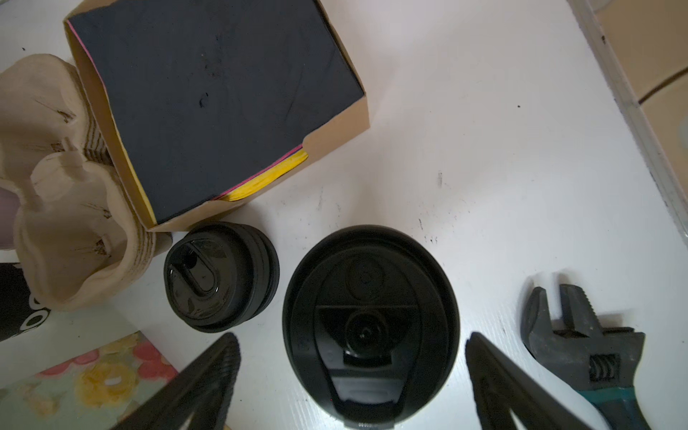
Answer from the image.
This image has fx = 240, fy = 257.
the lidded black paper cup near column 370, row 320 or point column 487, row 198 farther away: Point column 487, row 198
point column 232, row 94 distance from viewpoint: 20.5 cm
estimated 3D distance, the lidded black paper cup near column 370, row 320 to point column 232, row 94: 20.1 cm
